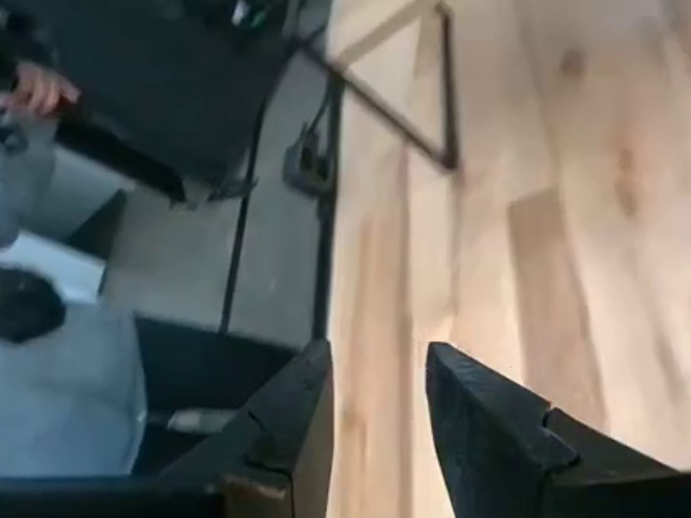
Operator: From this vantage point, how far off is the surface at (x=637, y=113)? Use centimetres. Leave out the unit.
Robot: 34.5
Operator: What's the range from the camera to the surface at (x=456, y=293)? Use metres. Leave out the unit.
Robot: 0.390
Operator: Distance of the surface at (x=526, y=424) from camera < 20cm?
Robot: yes
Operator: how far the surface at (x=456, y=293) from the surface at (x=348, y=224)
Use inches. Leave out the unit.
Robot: 6.2
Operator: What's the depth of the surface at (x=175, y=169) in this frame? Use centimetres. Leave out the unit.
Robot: 264.1
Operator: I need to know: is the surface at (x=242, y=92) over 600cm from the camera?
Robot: no
